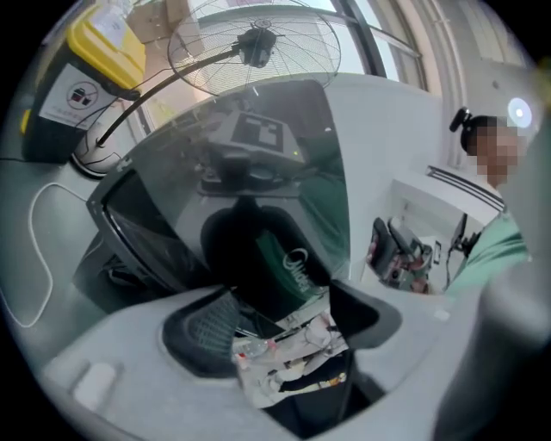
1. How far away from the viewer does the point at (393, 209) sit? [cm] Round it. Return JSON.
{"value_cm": 153}
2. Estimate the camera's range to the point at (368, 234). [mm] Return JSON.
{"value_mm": 1604}
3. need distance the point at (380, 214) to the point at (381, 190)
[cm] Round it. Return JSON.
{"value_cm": 36}
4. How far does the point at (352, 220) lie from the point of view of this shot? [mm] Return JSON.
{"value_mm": 1359}
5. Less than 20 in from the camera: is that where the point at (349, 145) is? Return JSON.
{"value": false}
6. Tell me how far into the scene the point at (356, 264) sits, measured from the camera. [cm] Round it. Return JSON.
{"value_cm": 198}
